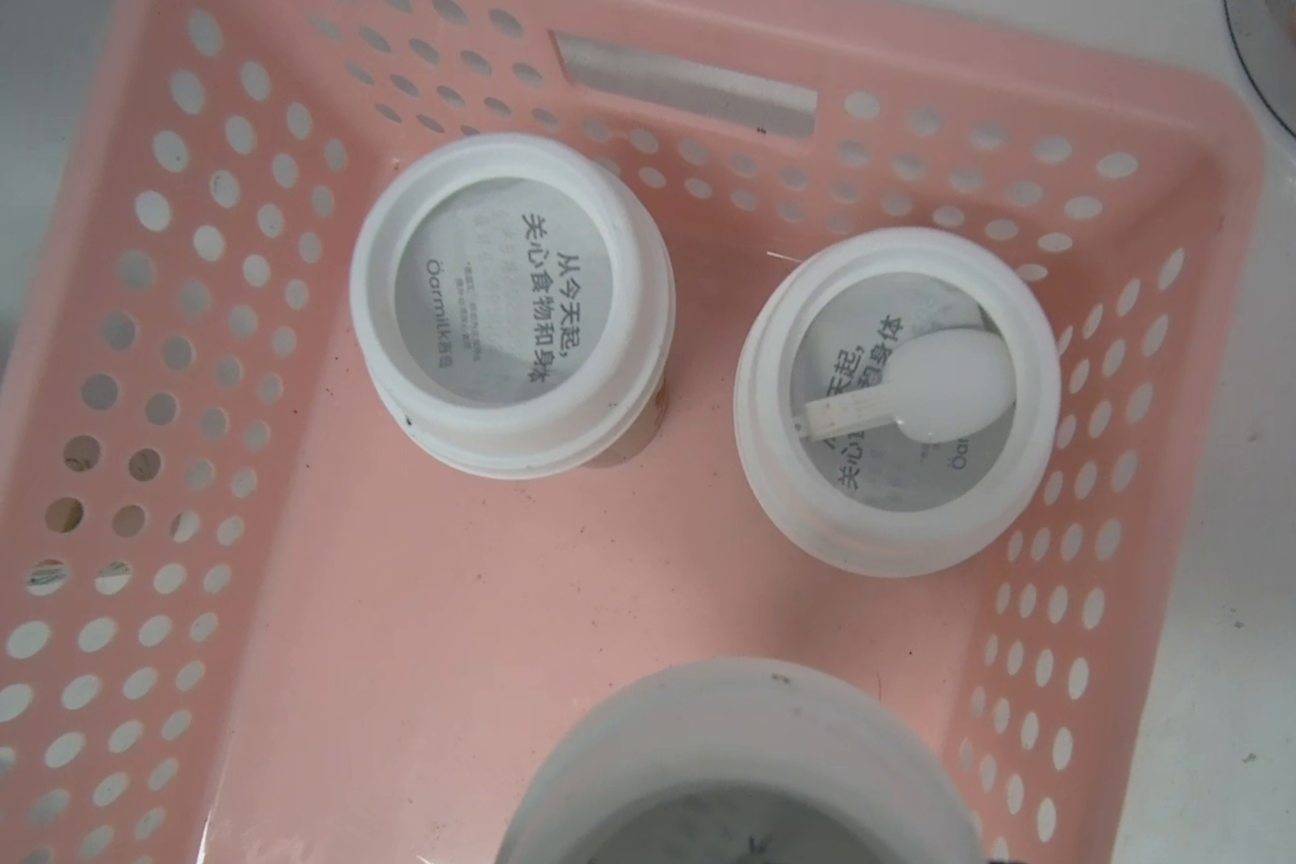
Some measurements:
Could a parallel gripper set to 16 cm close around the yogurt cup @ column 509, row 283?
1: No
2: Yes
2
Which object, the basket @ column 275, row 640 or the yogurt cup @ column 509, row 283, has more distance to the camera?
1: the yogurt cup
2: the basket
2
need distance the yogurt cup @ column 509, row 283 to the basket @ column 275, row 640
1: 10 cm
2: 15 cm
2
